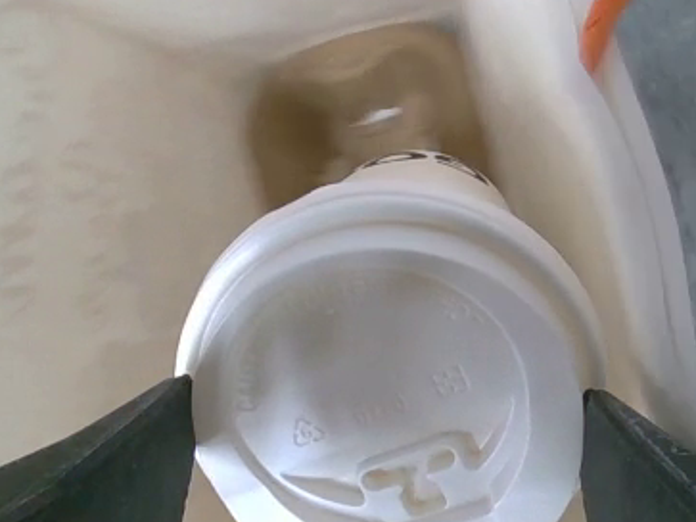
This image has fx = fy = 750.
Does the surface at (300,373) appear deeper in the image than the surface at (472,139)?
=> no
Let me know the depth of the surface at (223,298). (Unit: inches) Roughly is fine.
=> approximately 6 inches
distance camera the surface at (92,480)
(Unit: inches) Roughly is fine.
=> approximately 4 inches
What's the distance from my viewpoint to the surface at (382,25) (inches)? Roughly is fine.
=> approximately 12 inches
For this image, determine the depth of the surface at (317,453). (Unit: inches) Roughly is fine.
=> approximately 6 inches
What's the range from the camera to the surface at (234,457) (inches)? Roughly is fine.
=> approximately 6 inches
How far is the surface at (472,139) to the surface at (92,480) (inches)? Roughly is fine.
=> approximately 9 inches
